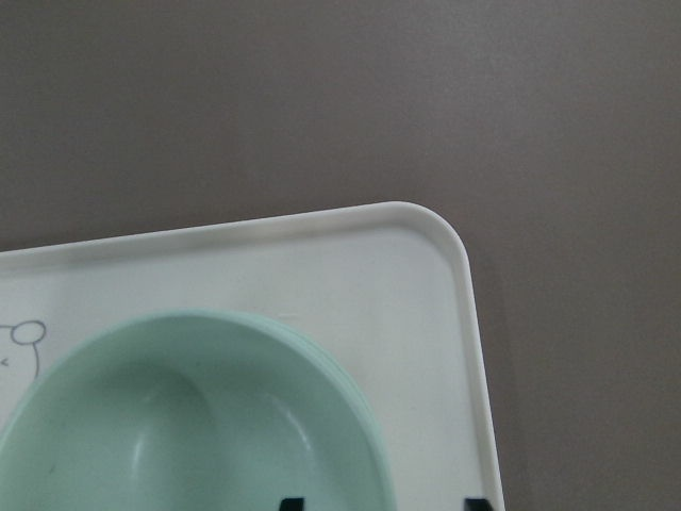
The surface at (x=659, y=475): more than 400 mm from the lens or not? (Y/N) N
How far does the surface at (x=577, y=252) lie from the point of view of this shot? 238 mm
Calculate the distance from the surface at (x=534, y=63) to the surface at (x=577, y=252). 99 mm
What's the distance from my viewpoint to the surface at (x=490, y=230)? 243 mm
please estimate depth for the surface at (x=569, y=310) 236 mm
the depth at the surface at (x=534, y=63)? 251 mm
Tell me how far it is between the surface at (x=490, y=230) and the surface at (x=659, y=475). 135 mm
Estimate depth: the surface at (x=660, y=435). 226 mm
